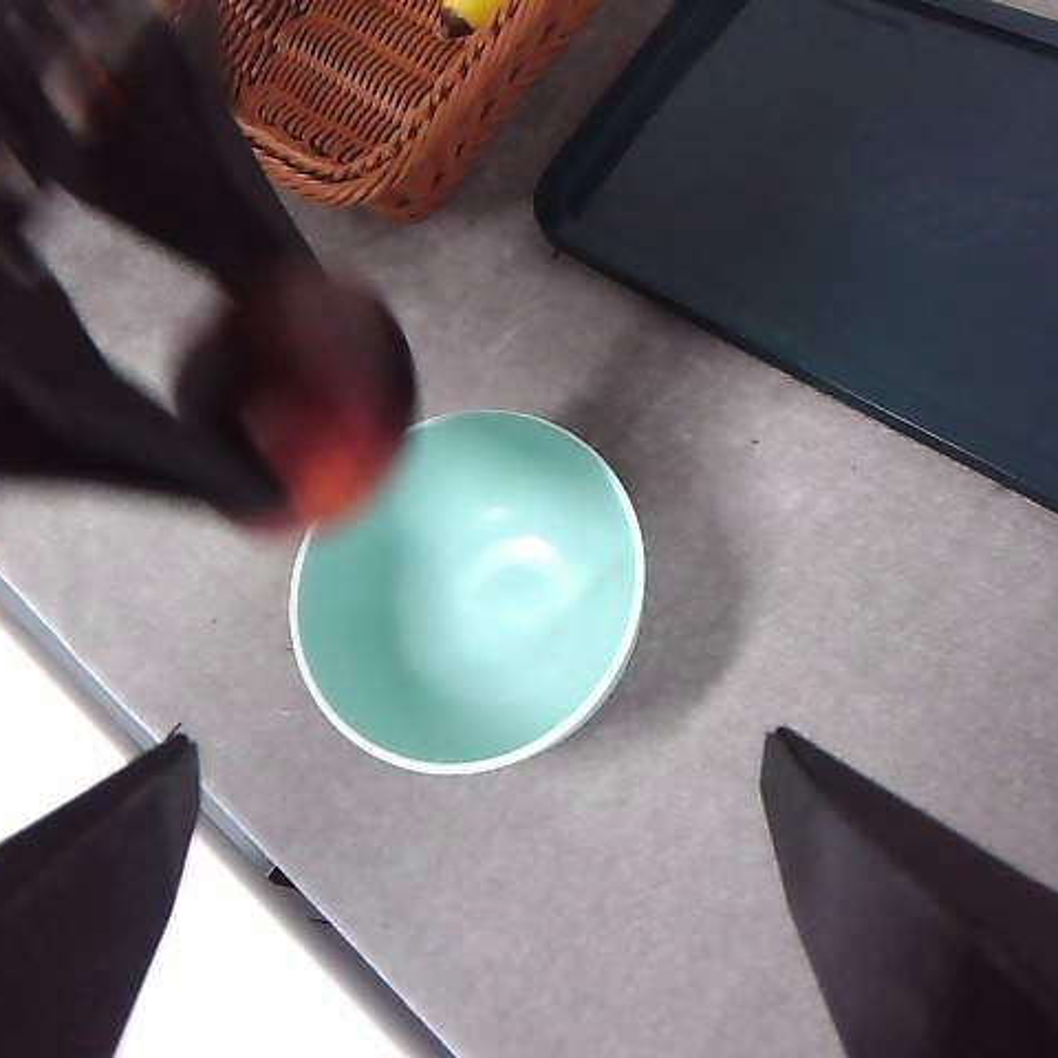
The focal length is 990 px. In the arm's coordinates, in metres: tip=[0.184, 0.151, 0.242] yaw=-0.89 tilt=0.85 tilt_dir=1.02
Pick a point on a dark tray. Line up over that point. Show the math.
Dark tray: at (900, 197)
Where the gripper would land: (728, 889)
Error right in the picture ~ 0.086 m
Error up in the picture ~ 0.238 m
Picture right, in the arm's axes = (cos(yaw), sin(yaw)) = (cos(-0.89), sin(-0.89)) = (0.629, -0.777)
Picture up, in the arm's axes = (-sin(yaw), cos(yaw)) = (0.777, 0.629)
Move = error right * picture right + error up * picture up = 0.086 * (0.629, -0.777) + 0.238 * (0.777, 0.629) = (0.239, 0.083) m
Goal = tip + move = (0.184, 0.151) + (0.239, 0.083) = (0.423, 0.234) m
Length of the move = sqrt(0.239**2 + 0.083**2) = 0.253 m
Lined up before the move (within 0.02 m)? 0.253 >= 0.02, so no
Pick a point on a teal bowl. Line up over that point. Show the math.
Teal bowl: at (466, 618)
Where the gripper would land: (728, 889)
Error right in the picture ~ -0.085 m
Error up in the picture ~ 0.094 m
Picture right, in the arm's axes = (cos(yaw), sin(yaw)) = (cos(-0.89), sin(-0.89)) = (0.629, -0.777)
Picture up, in the arm's axes = (-sin(yaw), cos(yaw)) = (0.777, 0.629)
Move = error right * picture right + error up * picture up = -0.085 * (0.629, -0.777) + 0.094 * (0.777, 0.629) = (0.020, 0.125) m
Goal = tip + move = (0.184, 0.151) + (0.020, 0.125) = (0.204, 0.276) m
Length of the move = sqrt(0.020**2 + 0.125**2) = 0.127 m
Lined up before the move (within 0.02 m)? 0.127 >= 0.02, so no
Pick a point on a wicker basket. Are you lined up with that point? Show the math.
Wicker basket: at (362, 109)
Where the gripper would land: (728, 889)
Error right in the picture ~ -0.131 m
Error up in the picture ~ 0.343 m
Picture right, in the arm's axes = (cos(yaw), sin(yaw)) = (cos(-0.89), sin(-0.89)) = (0.629, -0.777)
Picture up, in the arm's axes = (-sin(yaw), cos(yaw)) = (0.777, 0.629)
Move = error right * picture right + error up * picture up = -0.131 * (0.629, -0.777) + 0.343 * (0.777, 0.629) = (0.184, 0.318) m
Goal = tip + move = (0.184, 0.151) + (0.184, 0.318) = (0.368, 0.469) m
Length of the move = sqrt(0.184**2 + 0.318**2) = 0.367 m
Lined up (within 0.02 m)? 0.367 >= 0.02, so no
